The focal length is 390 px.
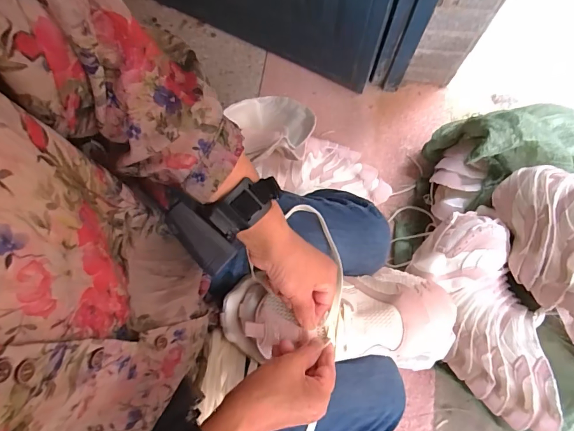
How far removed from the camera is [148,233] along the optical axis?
15.19 inches

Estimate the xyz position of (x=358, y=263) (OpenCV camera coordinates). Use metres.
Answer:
(0.087, 0.058, 0.466)

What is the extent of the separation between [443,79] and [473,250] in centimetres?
52.4

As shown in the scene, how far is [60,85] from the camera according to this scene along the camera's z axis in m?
0.25

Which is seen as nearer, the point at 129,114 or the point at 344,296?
the point at 129,114

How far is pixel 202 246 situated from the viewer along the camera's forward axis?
1.119 ft

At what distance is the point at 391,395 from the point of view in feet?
1.46

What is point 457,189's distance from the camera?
832 millimetres

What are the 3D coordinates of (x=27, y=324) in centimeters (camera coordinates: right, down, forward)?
(-13.8, 5.8, 21.3)

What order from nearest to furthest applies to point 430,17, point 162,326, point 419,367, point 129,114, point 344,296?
point 129,114 < point 162,326 < point 344,296 < point 419,367 < point 430,17

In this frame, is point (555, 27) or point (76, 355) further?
point (555, 27)

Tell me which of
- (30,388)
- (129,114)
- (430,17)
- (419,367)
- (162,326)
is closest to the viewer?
(30,388)

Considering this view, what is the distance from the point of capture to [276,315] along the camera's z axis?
42.3cm

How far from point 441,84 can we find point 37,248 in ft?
3.38

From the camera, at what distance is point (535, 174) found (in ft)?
2.23

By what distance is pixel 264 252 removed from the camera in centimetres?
35.9

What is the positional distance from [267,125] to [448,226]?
0.40 metres

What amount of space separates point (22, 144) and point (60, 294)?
8.5 centimetres

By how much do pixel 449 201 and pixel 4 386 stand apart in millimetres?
805

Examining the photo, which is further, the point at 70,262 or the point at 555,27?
the point at 555,27

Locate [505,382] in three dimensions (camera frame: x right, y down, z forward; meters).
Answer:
(0.379, 0.289, 0.656)

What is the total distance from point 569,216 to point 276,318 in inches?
20.93

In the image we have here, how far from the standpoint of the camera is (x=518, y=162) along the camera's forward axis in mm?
755
